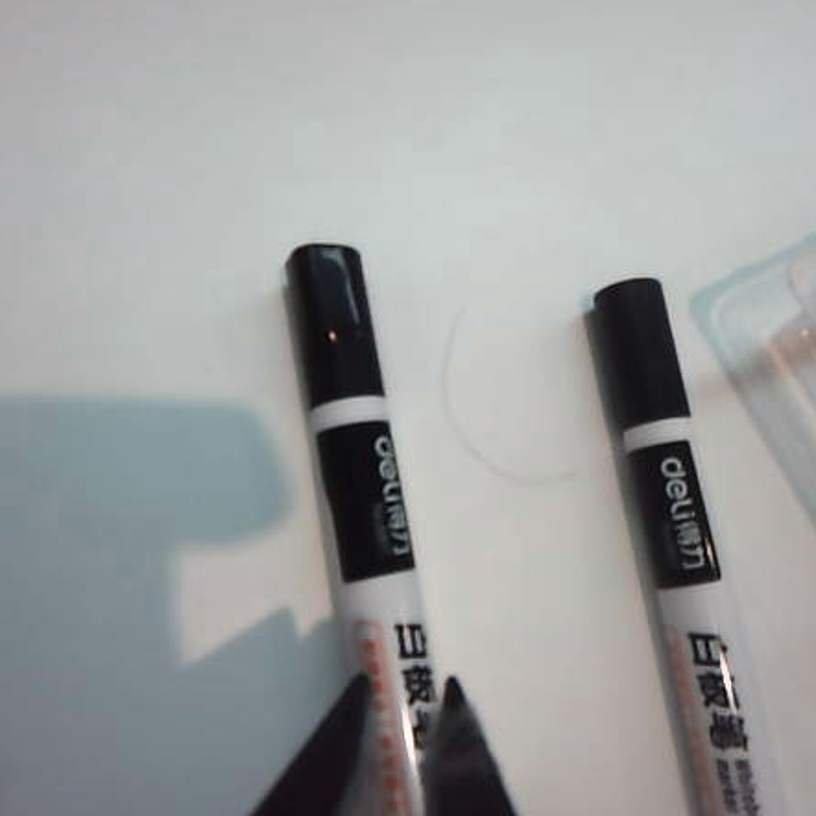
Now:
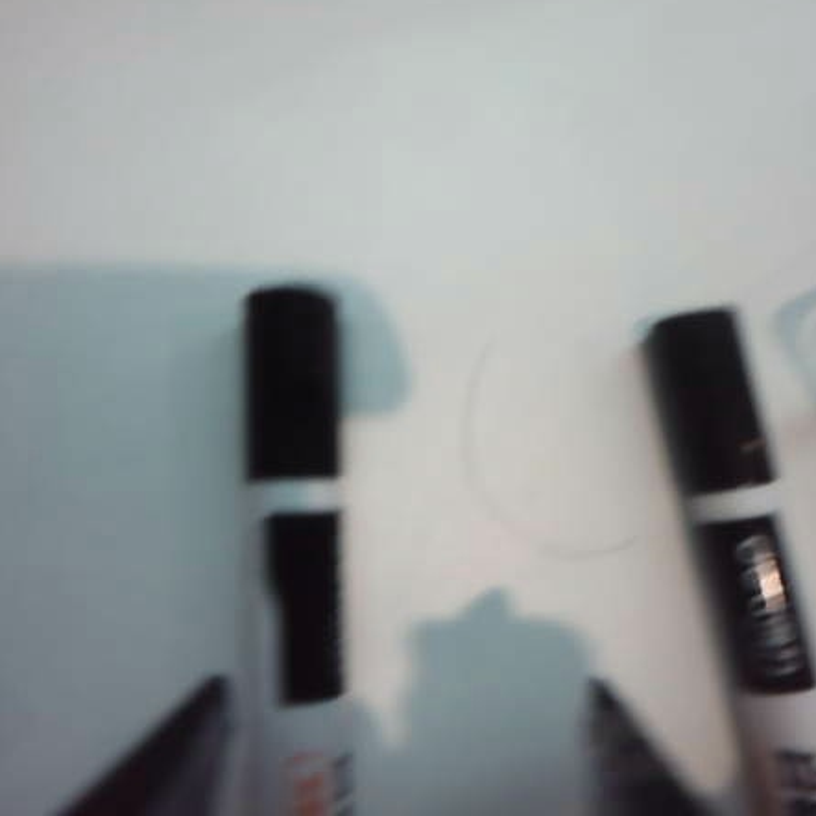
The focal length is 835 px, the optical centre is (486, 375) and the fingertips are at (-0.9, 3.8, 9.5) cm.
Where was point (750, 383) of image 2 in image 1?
[671, 339]
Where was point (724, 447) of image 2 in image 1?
[650, 388]
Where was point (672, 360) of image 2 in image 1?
[609, 321]
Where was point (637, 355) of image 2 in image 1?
[582, 322]
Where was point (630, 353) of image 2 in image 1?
[576, 321]
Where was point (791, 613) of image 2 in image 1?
[697, 521]
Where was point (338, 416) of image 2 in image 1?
[376, 349]
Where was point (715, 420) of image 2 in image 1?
[643, 366]
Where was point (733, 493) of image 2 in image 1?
[657, 424]
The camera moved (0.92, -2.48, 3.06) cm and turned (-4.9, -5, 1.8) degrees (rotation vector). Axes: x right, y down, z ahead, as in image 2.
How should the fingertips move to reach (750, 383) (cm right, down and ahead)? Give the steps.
Match in image 1: (671, 339)
Lens distortion: small
Without the rotation = (671, 339) rotated by (4.9, 5, -1.8) degrees = (749, 258)
Parallax in y = 258 - 383 = -125 px
Pixels from centre = 258 - 375 = -117 px
Depth = (focal length × move down - pixels from centre × move ahead) / parallax = (835 × (-2.48) - (-117) × 3.06) / (-125) = (-2070.8 - (-358.02)) / (-125) = -1712.78 / (-125) = 13.7 cm
Right of the camera = (x - centre x) × depth / focal length = (750 - 486) × 13.7 / 835 = 4.3 cm
Down from the camera = (y - centre y) × depth / focal length = (383 - 375) × 13.7 / 835 = 0.1 cm
Offset = (right, down, depth) - fingertips = (4.3, 0.1, 13.7) - (-0.9, 3.8, 9.5) = (5.2, -3.7, 4.2) cm
Would closing now pinch that exact spot? no
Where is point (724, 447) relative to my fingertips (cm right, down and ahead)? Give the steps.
Match in image 1: (650, 388)
Lens distortion: small
Without the rotation = (650, 388) rotated by (4.9, 5, -1.8) degrees = (727, 310)
Parallax in y = 310 - 447 = -137 px
Pixels from centre = 310 - 375 = -65 px
Depth = (focal length × move down - pixels from centre × move ahead) / parallax = (835 × (-2.48) - (-65) × 3.06) / (-137) = (-2070.8 - (-198.9)) / (-137) = -1871.9 / (-137) = 13.7 cm
Right of the camera = (x - centre x) × depth / focal length = (724 - 486) × 13.7 / 835 = 3.9 cm
Down from the camera = (y - centre y) × depth / focal length = (447 - 375) × 13.7 / 835 = 1.2 cm
Offset = (right, down, depth) - fingertips = (3.9, 1.2, 13.7) - (-0.9, 3.8, 9.5) = (4.8, -2.6, 4.2) cm
Would closing now pinch that exact spot? no
